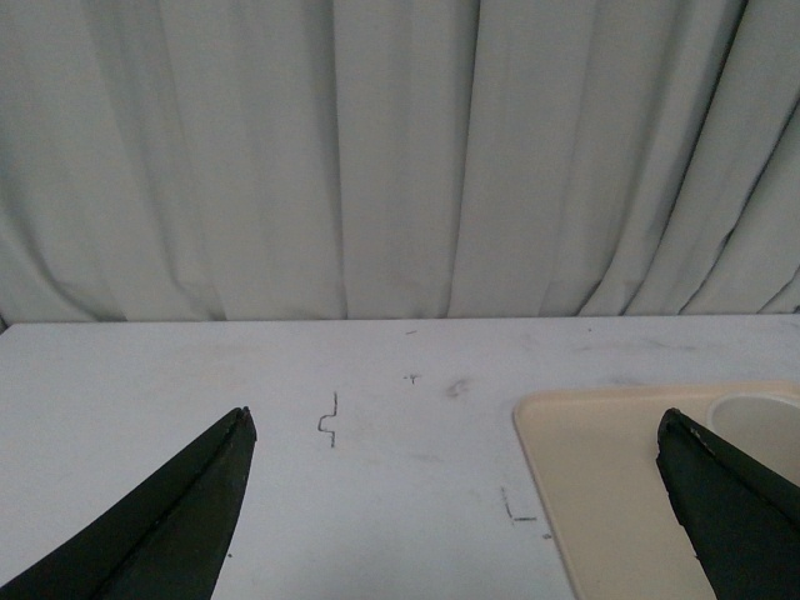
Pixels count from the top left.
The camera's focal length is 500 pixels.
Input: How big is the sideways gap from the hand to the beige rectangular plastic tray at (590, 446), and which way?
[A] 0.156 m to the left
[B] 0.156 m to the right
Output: B
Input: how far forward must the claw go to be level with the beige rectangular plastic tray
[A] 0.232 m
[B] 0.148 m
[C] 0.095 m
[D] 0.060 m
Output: A
